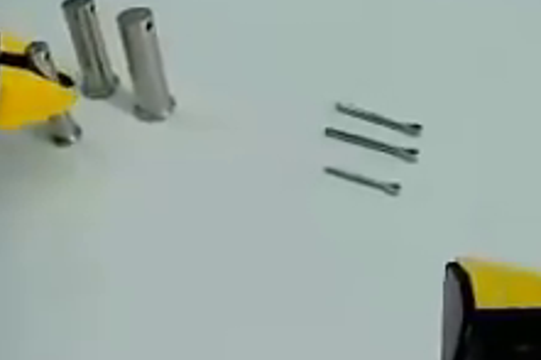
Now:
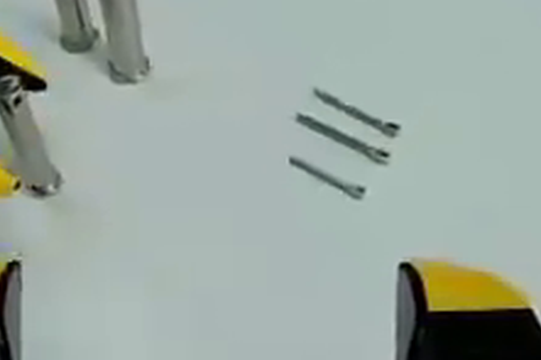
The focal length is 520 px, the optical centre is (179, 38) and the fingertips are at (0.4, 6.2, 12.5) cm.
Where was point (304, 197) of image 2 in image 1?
[342, 202]
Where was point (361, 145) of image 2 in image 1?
[389, 148]
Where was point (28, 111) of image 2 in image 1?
[73, 146]
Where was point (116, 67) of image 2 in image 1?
[141, 107]
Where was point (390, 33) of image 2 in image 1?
[396, 45]
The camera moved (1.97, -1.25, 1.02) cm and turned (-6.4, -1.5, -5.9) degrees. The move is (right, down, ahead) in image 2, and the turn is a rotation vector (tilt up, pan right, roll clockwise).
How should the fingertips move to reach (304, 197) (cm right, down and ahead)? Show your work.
Match in image 1: (342, 202)
Lens distortion: too large to triangulate
Estimated depth ~ 21.8 cm
Right of the camera ~ 5.5 cm
Down from the camera ~ 7.0 cm
From the fingertips = (right, down, depth) - fingertips = (5.5, 7.0, 21.8) - (0.4, 6.2, 12.5) = (5.1, 0.8, 9.3) cm
Is that point where the fingertips would close? no
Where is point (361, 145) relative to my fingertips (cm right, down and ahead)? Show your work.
Match in image 1: (389, 148)
Lens distortion: too large to triangulate
Estimated depth ~ 23.6 cm
Right of the camera ~ 8.7 cm
Down from the camera ~ 5.2 cm
From the fingertips = (right, down, depth) - fingertips = (8.7, 5.2, 23.6) - (0.4, 6.2, 12.5) = (8.3, -1.0, 11.1) cm
Is that point where the fingertips would close? no
